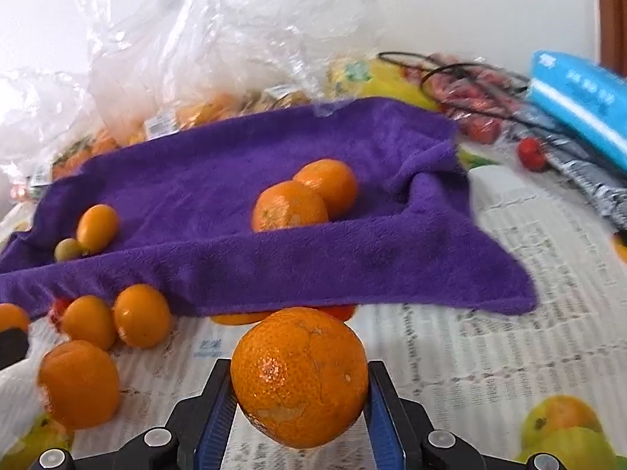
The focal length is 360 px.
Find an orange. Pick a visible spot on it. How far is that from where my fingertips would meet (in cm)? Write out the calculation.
Where the fingertips would meet: at (303, 377), depth: about 12.9 cm
Orange: at (300, 364), depth: about 9.7 cm
Ahead = object depth - fingertip depth = 9.7 - 12.9 = -3.2 cm
Right of the fingertips: about -0.1 cm
Down from the fingertips: about -1.3 cm
Total distance = sqrt(ahead^2 + right^2 + down^2) = sqrt((-3.2)^2 + (-0.1)^2 + (-1.3)^2) = 3.5 cm
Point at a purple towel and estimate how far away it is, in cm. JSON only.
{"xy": [183, 195], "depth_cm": 29.7}
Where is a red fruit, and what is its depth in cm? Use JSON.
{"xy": [532, 158], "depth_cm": 23.2}
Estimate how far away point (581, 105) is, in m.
0.21
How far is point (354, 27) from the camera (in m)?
0.26
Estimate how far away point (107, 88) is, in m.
0.31
